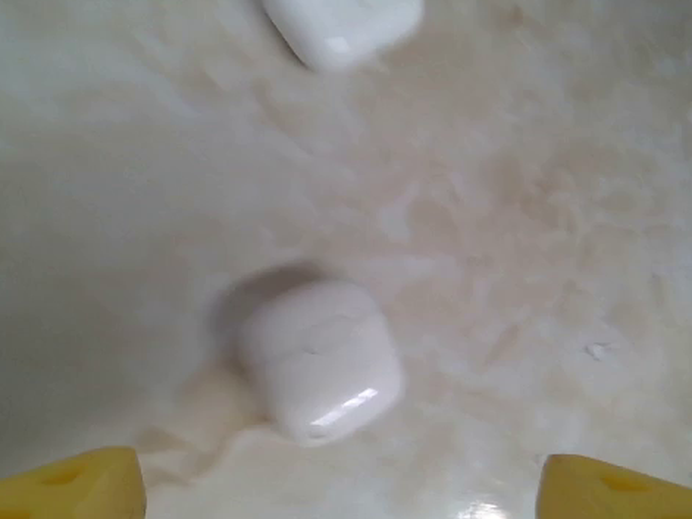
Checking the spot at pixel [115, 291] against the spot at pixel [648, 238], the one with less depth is the spot at pixel [115, 291].
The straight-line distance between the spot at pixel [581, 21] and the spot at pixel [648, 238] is 11.1 cm.
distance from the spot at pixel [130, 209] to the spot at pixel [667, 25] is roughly 29.7 cm
